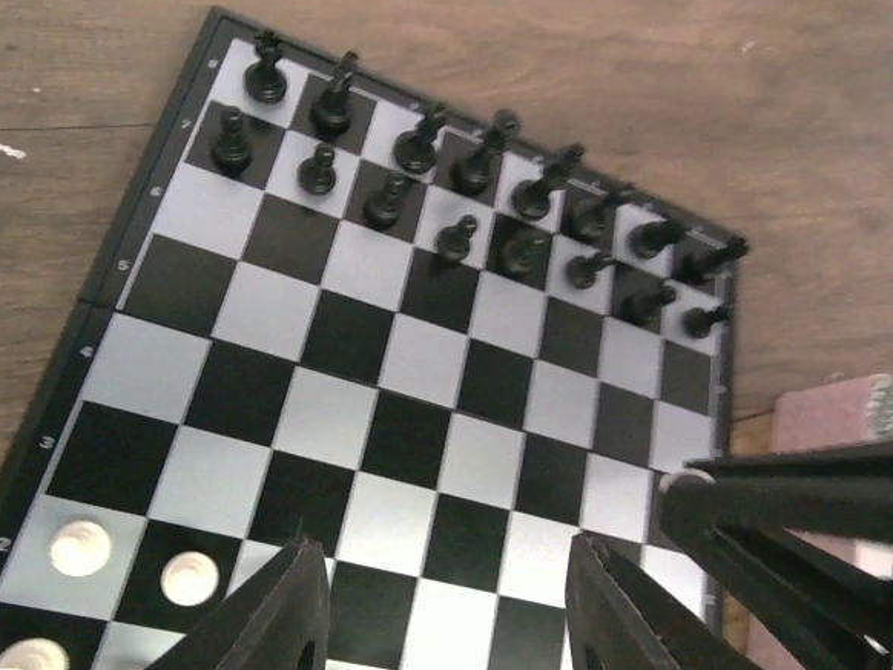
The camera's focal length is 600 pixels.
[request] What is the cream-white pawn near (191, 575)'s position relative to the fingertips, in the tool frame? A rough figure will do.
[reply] 8 cm to the left, 7 cm down and 7 cm forward in the gripper frame.
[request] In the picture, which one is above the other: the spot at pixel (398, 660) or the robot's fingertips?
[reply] The robot's fingertips appear above the spot at pixel (398, 660) in the picture.
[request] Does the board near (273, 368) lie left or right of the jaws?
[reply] Left, judging by the image.
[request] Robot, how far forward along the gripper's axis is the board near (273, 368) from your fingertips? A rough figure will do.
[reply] Estimated 13 cm.
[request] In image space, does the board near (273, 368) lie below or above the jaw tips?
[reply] The board near (273, 368) appears above the jaw tips in the shot.
